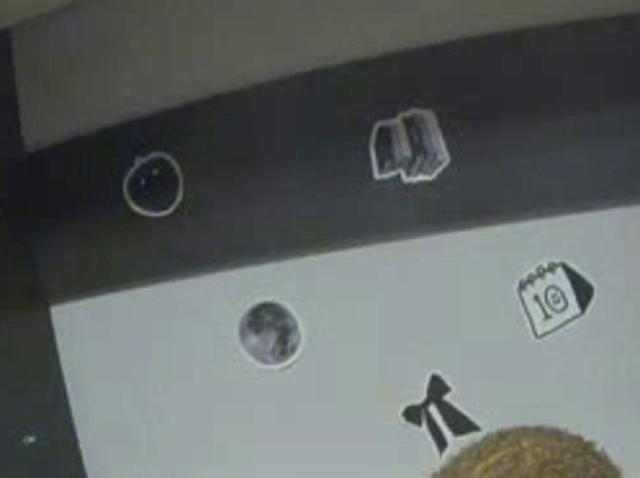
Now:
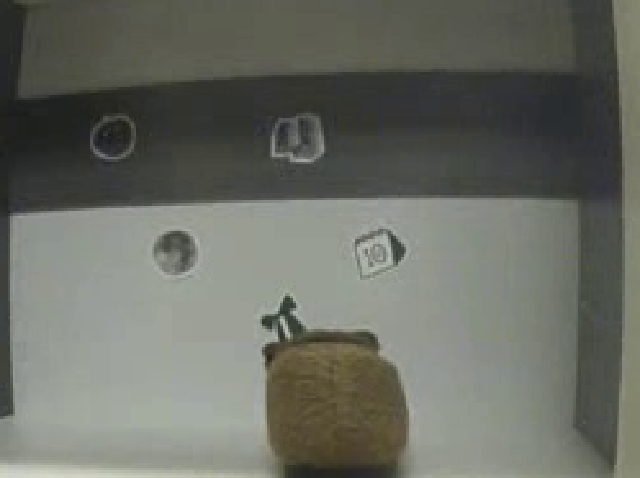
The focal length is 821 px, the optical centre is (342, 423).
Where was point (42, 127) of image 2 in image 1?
[60, 186]
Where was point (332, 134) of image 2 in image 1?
[456, 135]
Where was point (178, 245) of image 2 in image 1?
[271, 322]
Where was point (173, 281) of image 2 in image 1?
[274, 373]
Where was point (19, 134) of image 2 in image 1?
[32, 202]
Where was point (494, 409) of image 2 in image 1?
out of view
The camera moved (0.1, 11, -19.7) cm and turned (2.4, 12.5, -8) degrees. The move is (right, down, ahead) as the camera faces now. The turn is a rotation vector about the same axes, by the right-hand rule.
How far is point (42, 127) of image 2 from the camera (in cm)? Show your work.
In image 1: (60, 186)
Lens distortion: too large to triangulate
Depth ≈ 66.4 cm
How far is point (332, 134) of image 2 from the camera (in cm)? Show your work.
In image 1: (456, 135)
Lens distortion: too large to triangulate
Depth ≈ 64.1 cm
